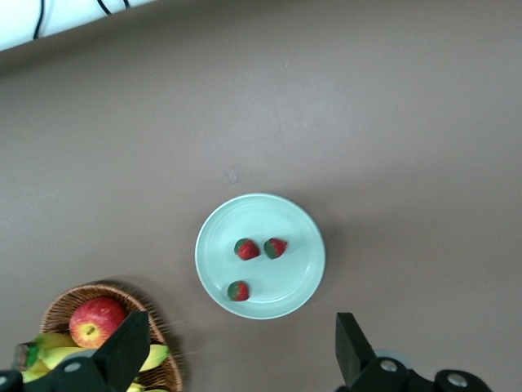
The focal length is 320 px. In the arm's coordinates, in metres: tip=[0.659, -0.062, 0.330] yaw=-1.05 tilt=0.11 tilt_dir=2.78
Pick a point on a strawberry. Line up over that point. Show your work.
Strawberry: at (245, 248)
Where the gripper would land: (275, 206)
Gap right in the image ≈ -0.043 m
Gap up in the image ≈ -0.059 m
Image right, in the arm's axes = (cos(yaw), sin(yaw)) = (cos(-1.05), sin(-1.05)) = (0.498, -0.867)
Image up, in the arm's axes = (-sin(yaw), cos(yaw)) = (0.867, 0.498)
Move = gap right × image right + gap up × image up = -0.043 × (0.498, -0.867) + (-0.059) × (0.867, 0.498) = (-0.073, 0.008) m
Goal = tip + move = (0.659, -0.062) + (-0.073, 0.008) = (0.586, -0.054) m
Length of the move = √((-0.073)² + 0.008²) = 0.073 m
Lined up already (within 0.02 m)? 0.073 ≥ 0.02, so no
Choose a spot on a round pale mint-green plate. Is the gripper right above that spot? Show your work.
Round pale mint-green plate: at (281, 283)
Where the gripper would land: (275, 206)
Gap right in the image ≈ 0.009 m
Gap up in the image ≈ -0.123 m
Image right, in the arm's axes = (cos(yaw), sin(yaw)) = (cos(-1.05), sin(-1.05)) = (0.498, -0.867)
Image up, in the arm's axes = (-sin(yaw), cos(yaw)) = (0.867, 0.498)
Move = gap right × image right + gap up × image up = 0.009 × (0.498, -0.867) + (-0.123) × (0.867, 0.498) = (-0.102, -0.069) m
Goal = tip + move = (0.659, -0.062) + (-0.102, -0.069) = (0.557, -0.131) m
Length of the move = √((-0.102)² + (-0.069)²) = 0.123 m
Lined up (within 0.02 m)? 0.123 ≥ 0.02, so no
